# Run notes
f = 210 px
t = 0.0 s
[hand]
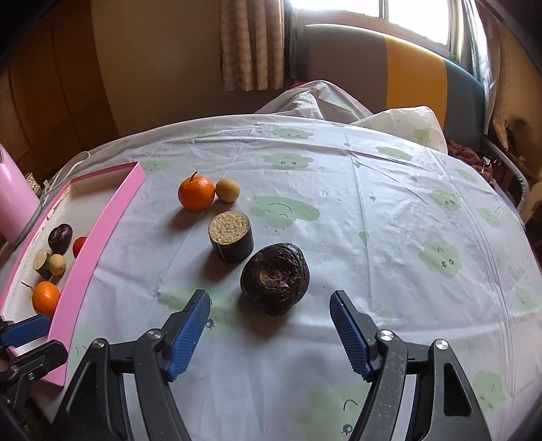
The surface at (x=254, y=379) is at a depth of 107 millimeters.
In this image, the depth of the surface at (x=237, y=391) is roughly 101 millimeters.
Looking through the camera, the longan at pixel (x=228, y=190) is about 204 millimeters away.
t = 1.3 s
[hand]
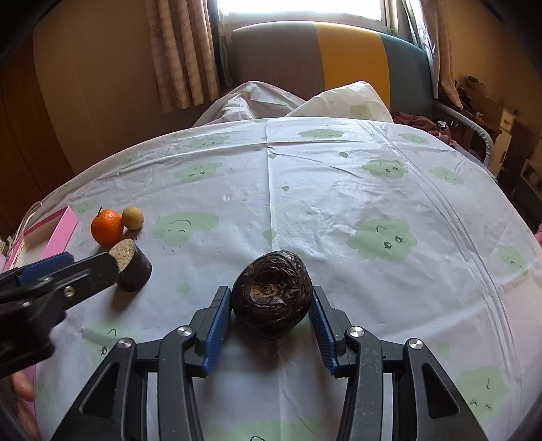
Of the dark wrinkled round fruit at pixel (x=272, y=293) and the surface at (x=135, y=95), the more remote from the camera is the surface at (x=135, y=95).
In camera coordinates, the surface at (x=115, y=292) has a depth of 136 millimeters.
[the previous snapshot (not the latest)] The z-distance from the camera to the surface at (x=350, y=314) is 88 millimeters.
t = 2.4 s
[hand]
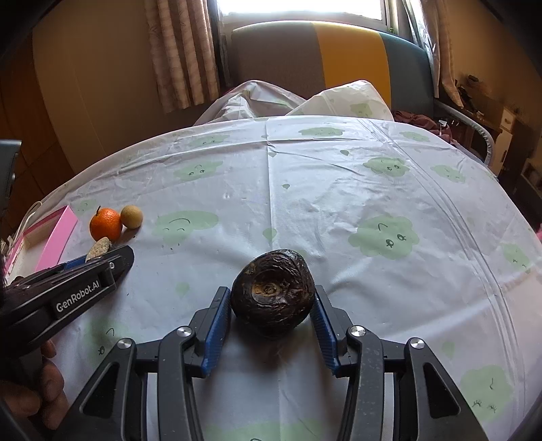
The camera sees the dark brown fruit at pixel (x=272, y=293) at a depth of 100 millimeters.
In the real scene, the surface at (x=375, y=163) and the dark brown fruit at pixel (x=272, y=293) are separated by 205 millimeters, point to point.
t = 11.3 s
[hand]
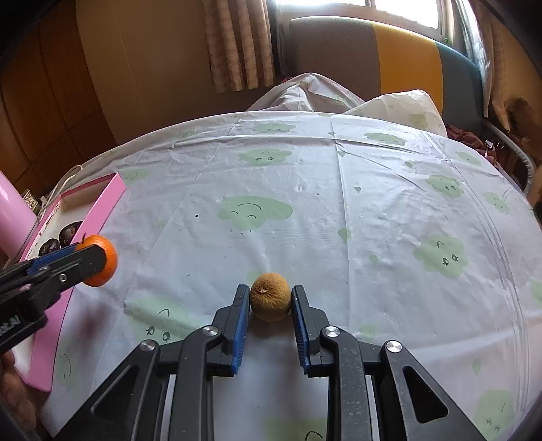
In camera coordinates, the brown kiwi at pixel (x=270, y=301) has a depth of 106 millimeters.
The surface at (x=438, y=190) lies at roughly 177 millimeters from the camera.
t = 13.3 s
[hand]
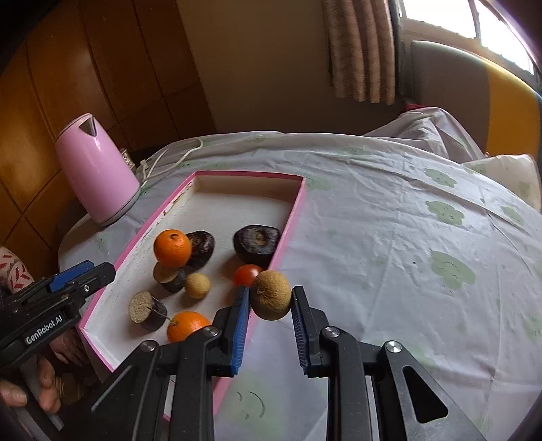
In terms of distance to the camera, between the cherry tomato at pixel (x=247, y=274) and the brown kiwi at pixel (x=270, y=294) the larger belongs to the cherry tomato.
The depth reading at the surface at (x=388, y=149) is 322 millimeters.
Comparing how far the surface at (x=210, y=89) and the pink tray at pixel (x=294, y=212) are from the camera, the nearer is the pink tray at pixel (x=294, y=212).
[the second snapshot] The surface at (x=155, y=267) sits 151 millimeters from the camera.
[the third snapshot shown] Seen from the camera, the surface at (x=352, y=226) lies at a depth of 154 millimeters.
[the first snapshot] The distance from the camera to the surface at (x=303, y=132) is 324 millimeters.
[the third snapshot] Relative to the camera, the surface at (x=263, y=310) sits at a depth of 94 millimeters.
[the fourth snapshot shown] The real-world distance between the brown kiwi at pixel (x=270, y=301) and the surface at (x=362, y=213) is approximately 114 millimeters.
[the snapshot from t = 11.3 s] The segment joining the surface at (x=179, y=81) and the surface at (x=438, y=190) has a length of 1364 millimeters.
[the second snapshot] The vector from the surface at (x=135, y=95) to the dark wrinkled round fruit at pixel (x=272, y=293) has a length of 1357 millimeters.
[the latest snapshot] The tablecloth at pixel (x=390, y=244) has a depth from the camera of 202 millimeters.
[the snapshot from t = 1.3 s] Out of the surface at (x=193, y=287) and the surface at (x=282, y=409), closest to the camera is the surface at (x=282, y=409).
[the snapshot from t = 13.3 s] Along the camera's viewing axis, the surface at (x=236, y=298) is 104 millimeters out.
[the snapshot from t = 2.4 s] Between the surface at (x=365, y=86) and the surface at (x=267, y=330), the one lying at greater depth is the surface at (x=365, y=86).
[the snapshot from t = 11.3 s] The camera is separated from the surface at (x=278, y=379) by 94 millimeters.
